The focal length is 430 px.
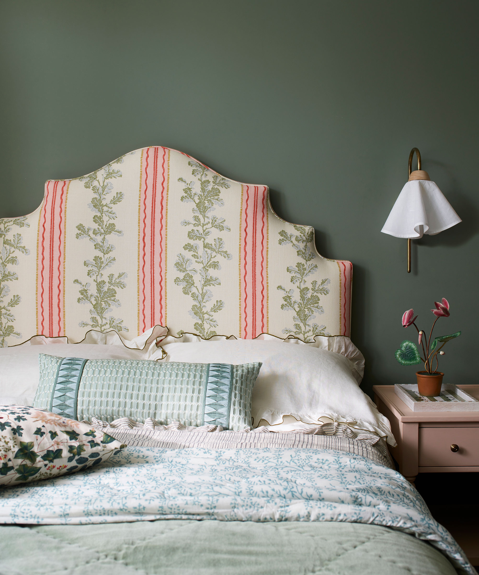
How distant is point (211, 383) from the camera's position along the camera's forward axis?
4.83ft

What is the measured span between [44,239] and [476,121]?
211cm

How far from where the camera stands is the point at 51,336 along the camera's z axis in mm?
1980

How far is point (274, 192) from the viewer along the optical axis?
6.73ft

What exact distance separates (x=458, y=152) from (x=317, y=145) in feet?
2.20

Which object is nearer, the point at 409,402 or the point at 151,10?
the point at 409,402

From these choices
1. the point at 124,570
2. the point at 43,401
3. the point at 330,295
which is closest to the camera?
the point at 124,570

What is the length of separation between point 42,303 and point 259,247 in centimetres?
104

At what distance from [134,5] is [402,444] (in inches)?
90.1

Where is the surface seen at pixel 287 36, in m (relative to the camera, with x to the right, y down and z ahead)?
(0.23, -1.20, 2.04)

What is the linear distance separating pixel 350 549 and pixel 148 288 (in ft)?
4.77

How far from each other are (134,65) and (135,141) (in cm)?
36

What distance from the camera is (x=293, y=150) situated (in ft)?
6.72

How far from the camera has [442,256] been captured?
203 centimetres

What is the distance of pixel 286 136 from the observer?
6.72 ft

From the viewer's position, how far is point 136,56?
207 cm

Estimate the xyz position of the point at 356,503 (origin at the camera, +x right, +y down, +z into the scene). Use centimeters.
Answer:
(24, 44, 87)

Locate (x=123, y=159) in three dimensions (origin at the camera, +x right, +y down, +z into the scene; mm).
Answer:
(-546, -599, 2002)

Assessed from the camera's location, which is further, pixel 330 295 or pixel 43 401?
pixel 330 295

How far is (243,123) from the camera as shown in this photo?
2055 millimetres

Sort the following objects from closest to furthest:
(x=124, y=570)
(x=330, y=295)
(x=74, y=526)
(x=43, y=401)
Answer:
(x=124, y=570)
(x=74, y=526)
(x=43, y=401)
(x=330, y=295)

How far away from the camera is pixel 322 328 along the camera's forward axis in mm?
1938

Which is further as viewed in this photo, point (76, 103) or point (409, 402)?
point (76, 103)
